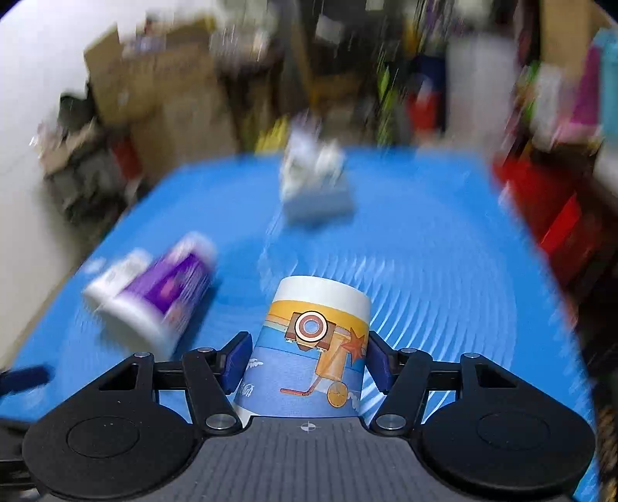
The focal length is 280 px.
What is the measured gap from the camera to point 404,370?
0.08 meters

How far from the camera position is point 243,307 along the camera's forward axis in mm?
279

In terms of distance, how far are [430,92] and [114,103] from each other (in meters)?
1.88

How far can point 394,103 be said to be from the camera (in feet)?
2.29

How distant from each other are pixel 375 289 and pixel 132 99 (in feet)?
3.21

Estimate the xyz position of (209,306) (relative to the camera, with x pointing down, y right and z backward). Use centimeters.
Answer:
(3.4, -10.1, -28.5)

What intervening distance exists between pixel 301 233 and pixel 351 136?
5.569ft

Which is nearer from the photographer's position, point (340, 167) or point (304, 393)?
point (304, 393)

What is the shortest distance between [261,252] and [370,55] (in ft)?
4.56

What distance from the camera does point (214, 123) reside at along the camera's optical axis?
3.533 ft

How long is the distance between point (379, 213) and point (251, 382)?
0.30 m

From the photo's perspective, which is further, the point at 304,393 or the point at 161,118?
the point at 161,118

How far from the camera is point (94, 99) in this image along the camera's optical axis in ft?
2.38

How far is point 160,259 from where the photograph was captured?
0.837ft

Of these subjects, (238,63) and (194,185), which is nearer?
(194,185)

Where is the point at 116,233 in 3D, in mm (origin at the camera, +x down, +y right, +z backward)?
(-74, -355, -449)

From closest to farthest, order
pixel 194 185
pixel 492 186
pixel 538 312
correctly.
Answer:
pixel 538 312
pixel 492 186
pixel 194 185

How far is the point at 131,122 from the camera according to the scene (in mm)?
875

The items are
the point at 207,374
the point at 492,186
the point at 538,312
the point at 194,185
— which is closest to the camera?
the point at 207,374

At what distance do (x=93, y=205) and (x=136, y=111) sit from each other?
423 millimetres

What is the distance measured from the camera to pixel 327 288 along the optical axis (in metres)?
0.12

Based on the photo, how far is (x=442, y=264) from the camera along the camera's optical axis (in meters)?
0.28

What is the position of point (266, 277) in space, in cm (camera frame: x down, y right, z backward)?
(0.4, -4.3, -30.5)
